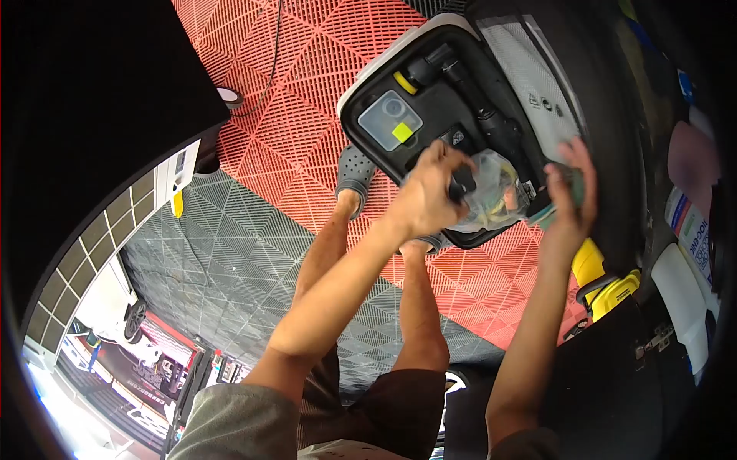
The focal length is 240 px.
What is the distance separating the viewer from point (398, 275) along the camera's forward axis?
3.261 feet

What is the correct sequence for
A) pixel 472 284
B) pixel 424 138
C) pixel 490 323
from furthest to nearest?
pixel 490 323 > pixel 472 284 > pixel 424 138

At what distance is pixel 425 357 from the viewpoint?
454 mm

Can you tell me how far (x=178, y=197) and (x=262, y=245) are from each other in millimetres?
504

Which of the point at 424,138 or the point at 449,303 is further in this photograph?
the point at 449,303

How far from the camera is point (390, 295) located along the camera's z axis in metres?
1.095

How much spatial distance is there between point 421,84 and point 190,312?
2.946m

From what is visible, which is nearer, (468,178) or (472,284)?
(468,178)

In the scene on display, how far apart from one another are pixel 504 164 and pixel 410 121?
0.157 meters

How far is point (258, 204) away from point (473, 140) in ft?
2.566

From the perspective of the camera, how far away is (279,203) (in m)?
0.826

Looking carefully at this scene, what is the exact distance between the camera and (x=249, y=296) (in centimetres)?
134.5

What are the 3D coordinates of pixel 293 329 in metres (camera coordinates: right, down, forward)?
(-0.080, 0.098, 0.234)

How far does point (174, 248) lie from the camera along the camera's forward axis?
46.93 inches

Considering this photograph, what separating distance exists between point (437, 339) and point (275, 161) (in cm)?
71.0

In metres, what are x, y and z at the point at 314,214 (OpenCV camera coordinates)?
(-0.191, -0.091, 0.834)

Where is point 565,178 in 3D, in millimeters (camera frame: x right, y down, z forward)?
(208, -64, 176)

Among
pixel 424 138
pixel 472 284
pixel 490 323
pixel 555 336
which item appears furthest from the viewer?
pixel 490 323

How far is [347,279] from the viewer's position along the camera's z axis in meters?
0.256

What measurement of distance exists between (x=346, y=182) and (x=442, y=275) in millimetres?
579

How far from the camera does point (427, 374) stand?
44.4 cm

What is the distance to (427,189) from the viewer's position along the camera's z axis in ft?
0.849
